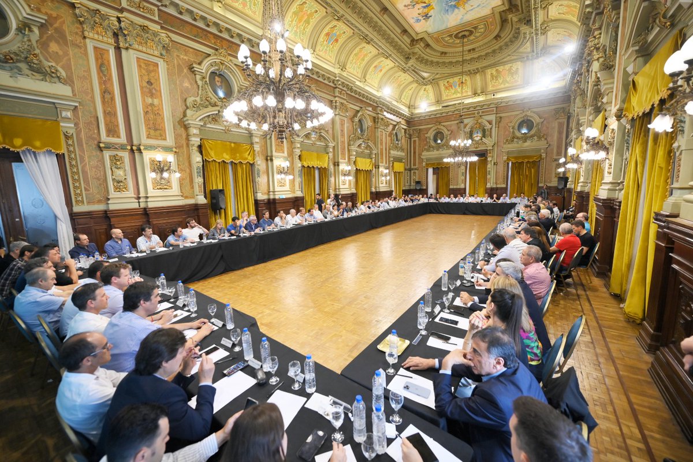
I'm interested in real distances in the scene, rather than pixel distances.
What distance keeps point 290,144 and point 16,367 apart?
9.11 meters

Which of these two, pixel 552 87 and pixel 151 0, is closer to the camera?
pixel 151 0

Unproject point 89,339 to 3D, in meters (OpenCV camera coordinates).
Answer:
(-1.41, 0.60, 1.55)

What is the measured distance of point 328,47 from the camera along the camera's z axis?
1127cm

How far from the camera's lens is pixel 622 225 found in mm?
4152

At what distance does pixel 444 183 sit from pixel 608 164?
1326 cm

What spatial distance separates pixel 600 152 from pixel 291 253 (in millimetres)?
7163

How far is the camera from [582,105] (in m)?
9.38

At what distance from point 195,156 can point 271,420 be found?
8.43 m

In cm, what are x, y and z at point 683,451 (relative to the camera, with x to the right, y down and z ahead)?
(233, 152, 195)

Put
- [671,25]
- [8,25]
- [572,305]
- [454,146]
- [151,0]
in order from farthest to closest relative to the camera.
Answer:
[454,146]
[151,0]
[8,25]
[572,305]
[671,25]

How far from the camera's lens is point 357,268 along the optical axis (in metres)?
6.22

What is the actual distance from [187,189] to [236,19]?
5281 millimetres

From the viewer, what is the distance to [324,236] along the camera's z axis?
8.70 meters

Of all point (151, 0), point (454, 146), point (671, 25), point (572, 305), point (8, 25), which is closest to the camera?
point (671, 25)

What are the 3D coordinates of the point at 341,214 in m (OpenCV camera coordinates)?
(-0.18, -0.61, 10.41)

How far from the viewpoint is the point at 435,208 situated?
1577 centimetres

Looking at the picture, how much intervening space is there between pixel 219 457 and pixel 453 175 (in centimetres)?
1854

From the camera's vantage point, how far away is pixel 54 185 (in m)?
5.72

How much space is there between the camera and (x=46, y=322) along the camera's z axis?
262cm

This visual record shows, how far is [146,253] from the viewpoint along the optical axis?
5.12 meters

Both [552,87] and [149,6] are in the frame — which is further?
[552,87]

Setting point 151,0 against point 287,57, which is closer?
point 287,57
